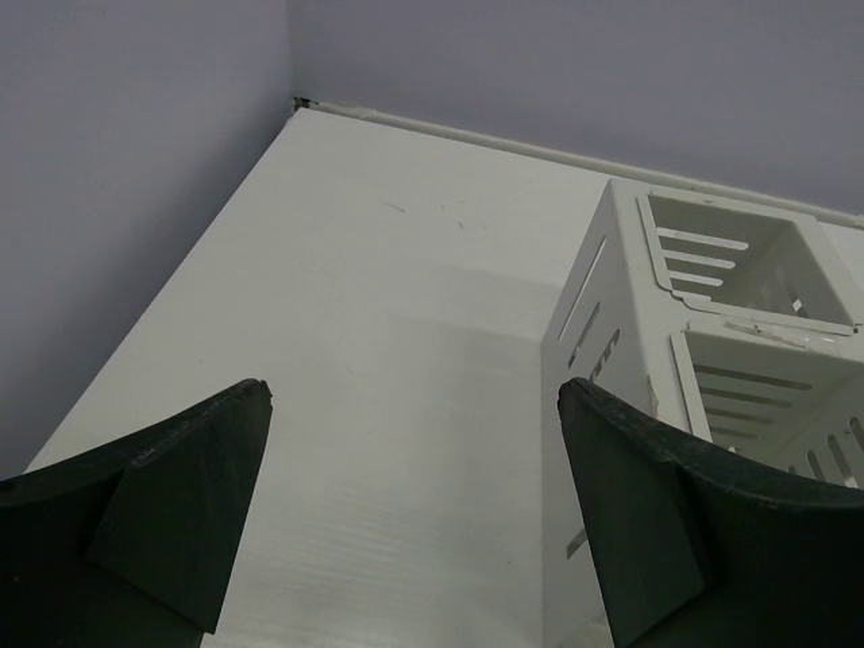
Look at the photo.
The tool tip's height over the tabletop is 13 centimeters.
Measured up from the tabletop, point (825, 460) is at 9 centimeters.
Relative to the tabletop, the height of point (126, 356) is 0 centimeters.
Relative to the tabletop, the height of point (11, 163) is 10 centimeters.
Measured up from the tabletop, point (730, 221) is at 12 centimeters.
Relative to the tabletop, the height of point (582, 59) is 8 centimeters.
